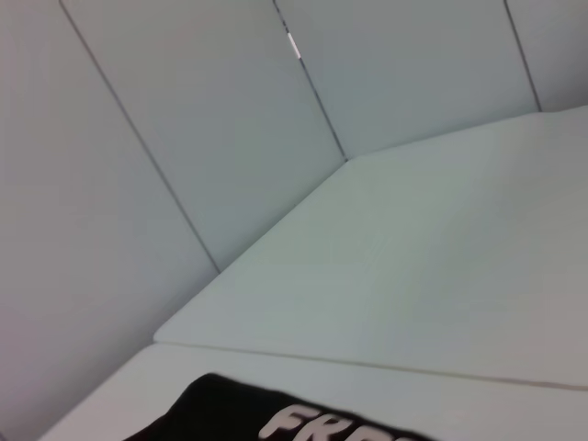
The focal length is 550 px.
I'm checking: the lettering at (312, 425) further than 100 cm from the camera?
no

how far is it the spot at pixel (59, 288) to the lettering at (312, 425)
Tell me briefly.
Just about 49.8 cm.

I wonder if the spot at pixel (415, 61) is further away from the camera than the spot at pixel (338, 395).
yes

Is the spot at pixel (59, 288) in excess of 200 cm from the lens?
no

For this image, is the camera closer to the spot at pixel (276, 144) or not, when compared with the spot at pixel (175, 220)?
no

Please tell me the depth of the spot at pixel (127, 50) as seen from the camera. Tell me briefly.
87.6 cm.

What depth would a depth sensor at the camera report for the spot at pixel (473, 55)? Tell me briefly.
About 91.7 cm from the camera.

